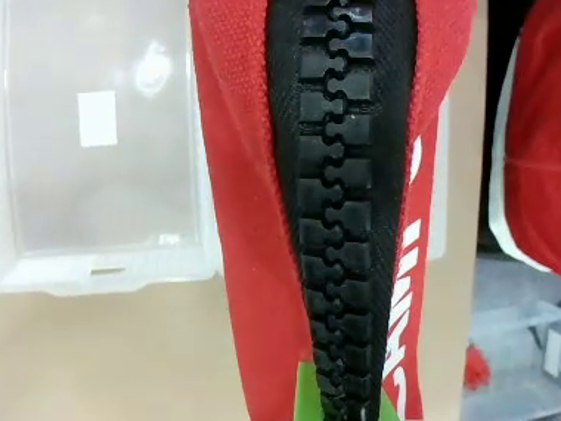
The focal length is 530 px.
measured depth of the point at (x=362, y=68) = 84 mm
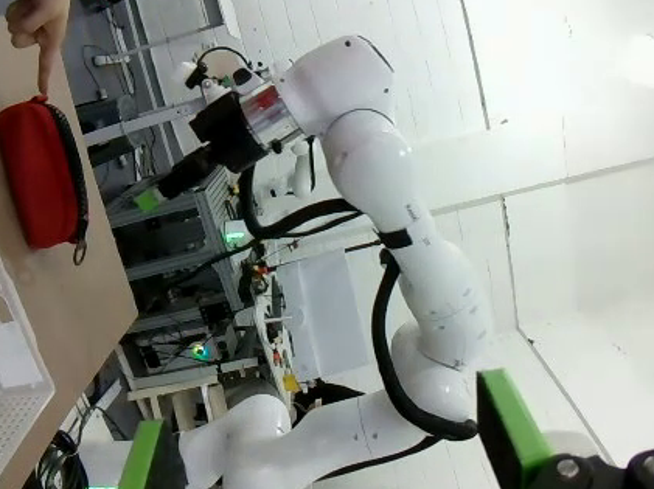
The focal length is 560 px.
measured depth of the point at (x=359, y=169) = 613 mm
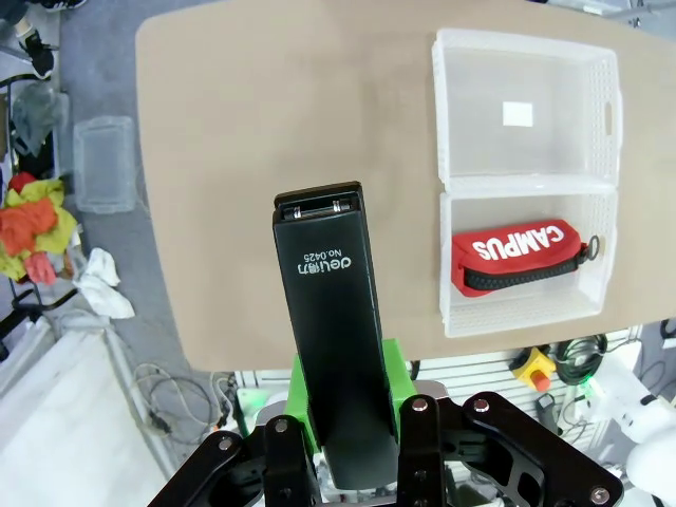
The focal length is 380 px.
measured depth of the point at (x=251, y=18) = 450 mm
